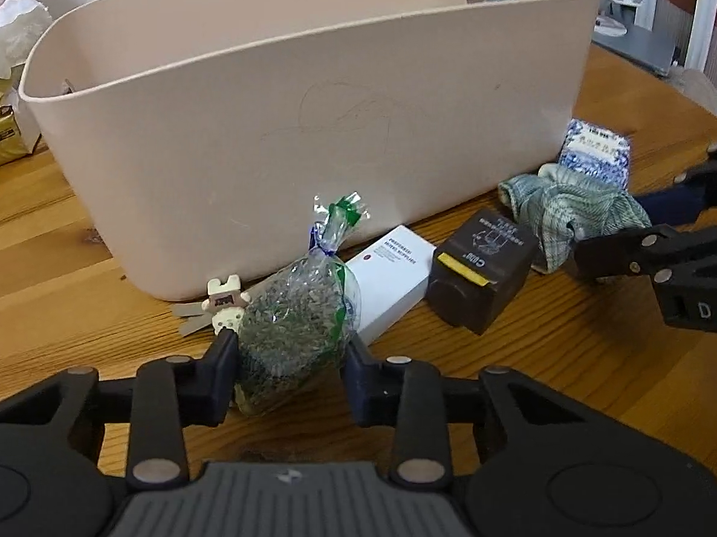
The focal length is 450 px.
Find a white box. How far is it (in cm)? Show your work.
Pixel: (389, 273)
Opposite edges: (363, 250), (410, 308)
Apparent size = √((410 − 363)² + (308 − 250)²) = 75 px
Real size ≈ 3.4 cm
Depth = focal length × real size / apparent size = 450 × 3.4 / 75 = 20.4 cm
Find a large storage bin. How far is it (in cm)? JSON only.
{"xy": [314, 92], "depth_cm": 14.8}
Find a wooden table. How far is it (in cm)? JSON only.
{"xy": [5, 249], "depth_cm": 26.7}
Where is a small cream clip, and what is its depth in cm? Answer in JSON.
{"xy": [226, 303], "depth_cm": 19.3}
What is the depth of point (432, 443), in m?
0.068
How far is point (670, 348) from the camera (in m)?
0.151
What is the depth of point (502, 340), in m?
0.176
